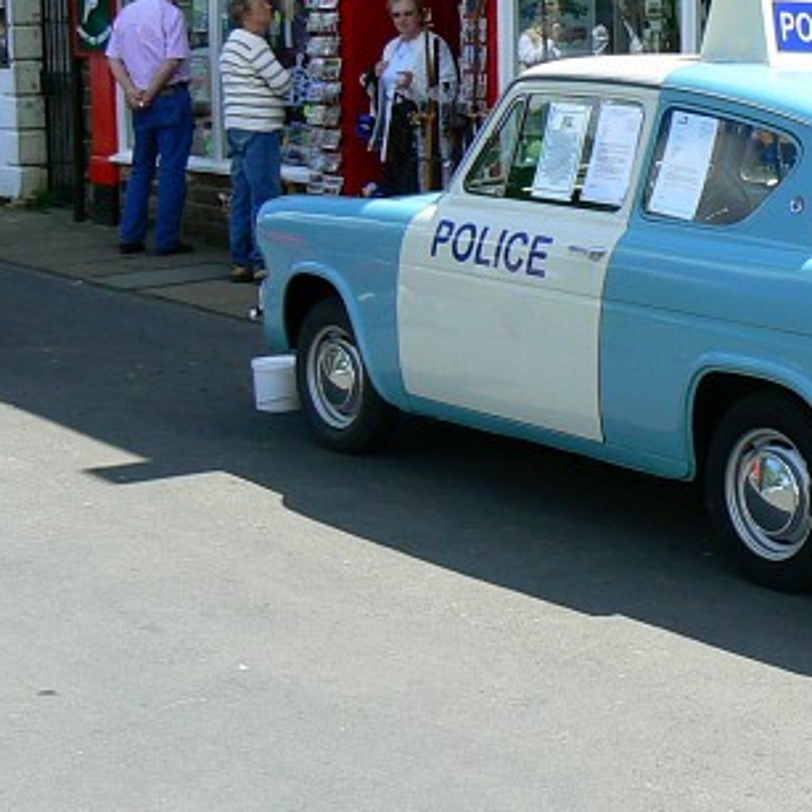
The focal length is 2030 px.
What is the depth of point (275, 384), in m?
8.703
